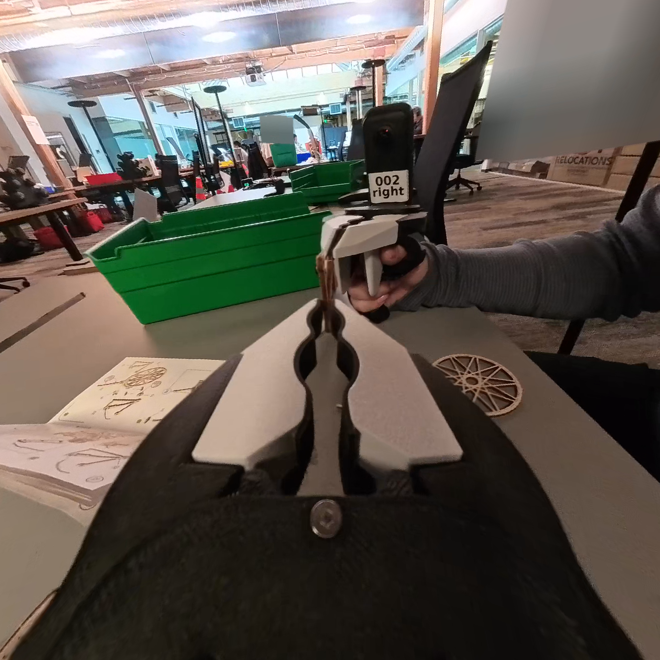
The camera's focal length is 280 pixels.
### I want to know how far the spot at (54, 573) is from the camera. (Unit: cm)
14.5 centimetres

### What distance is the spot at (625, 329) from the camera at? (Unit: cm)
127.6 centimetres

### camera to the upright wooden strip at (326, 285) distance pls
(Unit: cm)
14.1 centimetres

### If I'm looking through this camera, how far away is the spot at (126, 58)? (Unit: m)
4.528 metres

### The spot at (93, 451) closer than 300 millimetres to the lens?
yes

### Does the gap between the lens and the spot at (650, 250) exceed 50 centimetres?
no

